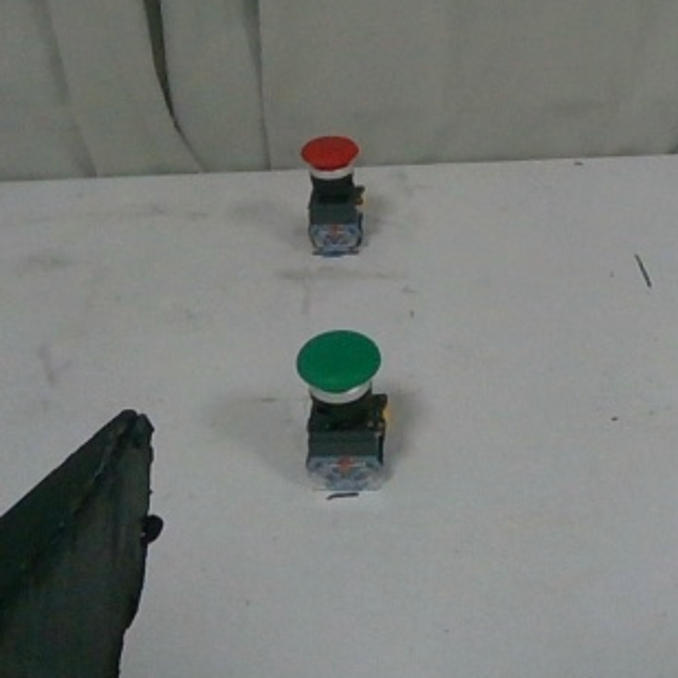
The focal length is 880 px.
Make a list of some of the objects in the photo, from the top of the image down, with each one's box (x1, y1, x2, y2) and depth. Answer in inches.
red push button: [302, 136, 359, 172]; 22.5 in
green push button: [297, 330, 381, 396]; 15.4 in

